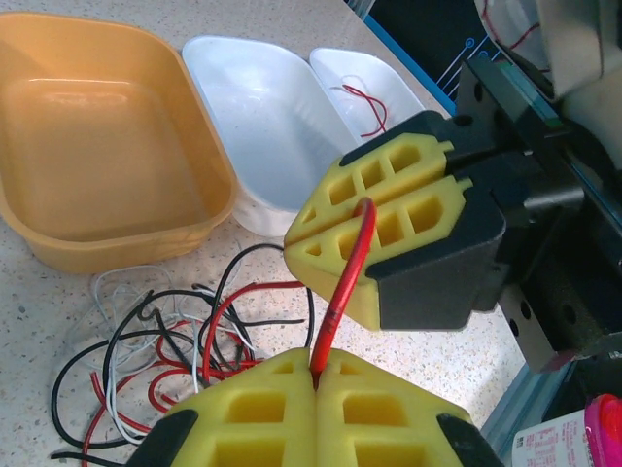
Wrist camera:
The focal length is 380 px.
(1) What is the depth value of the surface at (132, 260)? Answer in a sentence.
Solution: Measured from the camera, the surface at (132, 260) is 0.294 metres away.
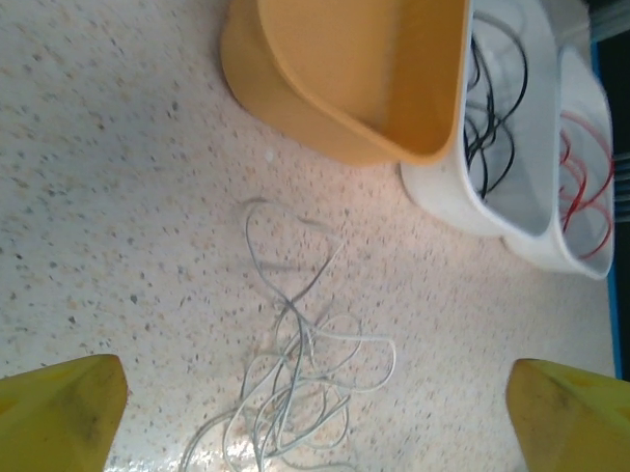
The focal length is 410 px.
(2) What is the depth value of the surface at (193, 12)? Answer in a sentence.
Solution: Measured from the camera, the surface at (193, 12) is 0.229 metres away.
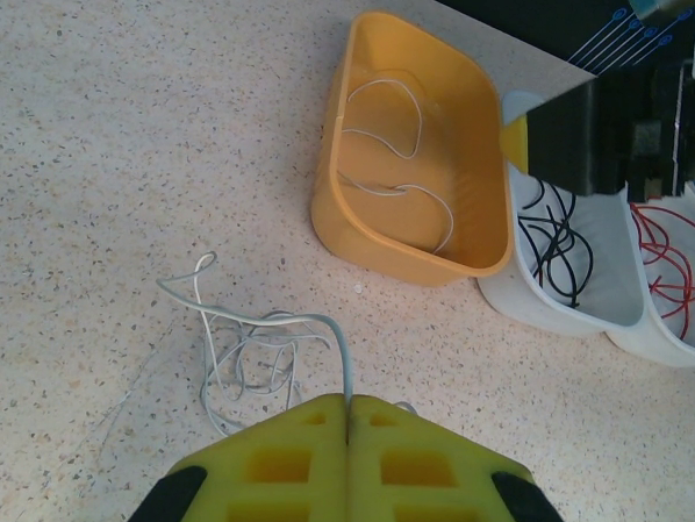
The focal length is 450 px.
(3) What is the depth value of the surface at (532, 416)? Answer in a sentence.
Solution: Measured from the camera, the surface at (532, 416) is 0.387 metres away.
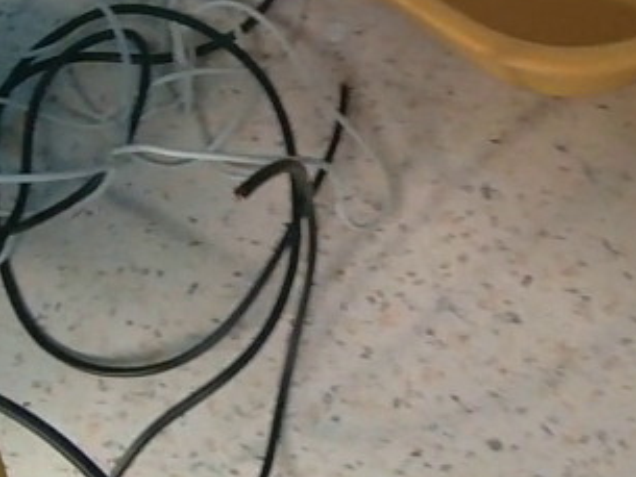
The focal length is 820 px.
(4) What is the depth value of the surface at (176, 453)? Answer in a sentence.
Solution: Measured from the camera, the surface at (176, 453) is 0.259 metres away.
